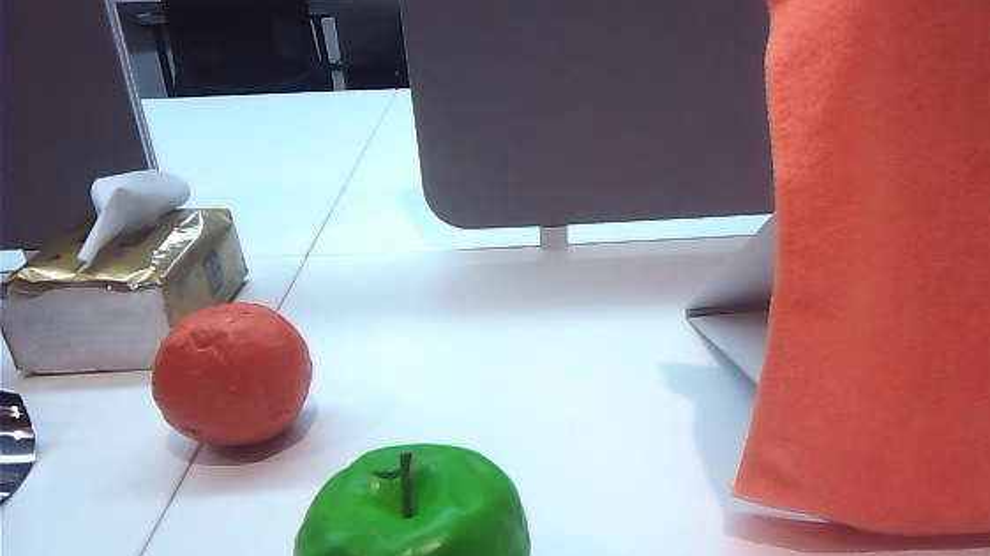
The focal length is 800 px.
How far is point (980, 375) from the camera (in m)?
0.310
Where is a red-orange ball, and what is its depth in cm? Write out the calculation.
Location: (233, 368)
Edges: (232, 304), (232, 443)
Apparent size = 443 - 304 = 139 px
Physical size ≈ 6.8 cm
Distance from the camera = focal length × physical size / apparent size = 800 × 6.8 / 139 = 39.1 cm
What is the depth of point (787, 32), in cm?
27.8
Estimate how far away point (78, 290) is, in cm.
46.2
